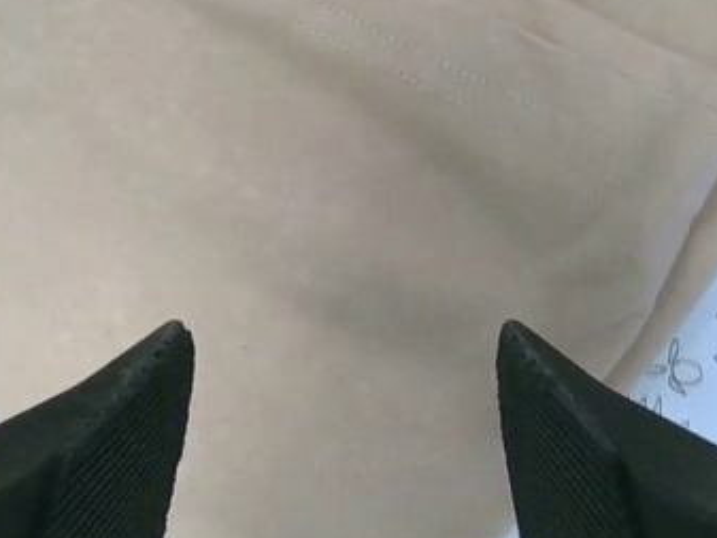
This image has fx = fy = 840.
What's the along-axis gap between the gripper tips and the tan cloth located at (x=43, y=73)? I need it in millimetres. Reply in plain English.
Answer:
The axial distance from the jaws to the tan cloth located at (x=43, y=73) is 113 mm.
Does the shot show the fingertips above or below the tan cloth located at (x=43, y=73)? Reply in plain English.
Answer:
In the shot, the fingertips are below the tan cloth located at (x=43, y=73).
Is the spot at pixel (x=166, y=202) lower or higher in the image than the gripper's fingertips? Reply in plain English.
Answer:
The spot at pixel (x=166, y=202) is higher in the image.
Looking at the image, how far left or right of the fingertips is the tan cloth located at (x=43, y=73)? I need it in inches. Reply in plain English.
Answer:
The lateral shift required before the jaws line up with the tan cloth located at (x=43, y=73) is 3.5 in left.
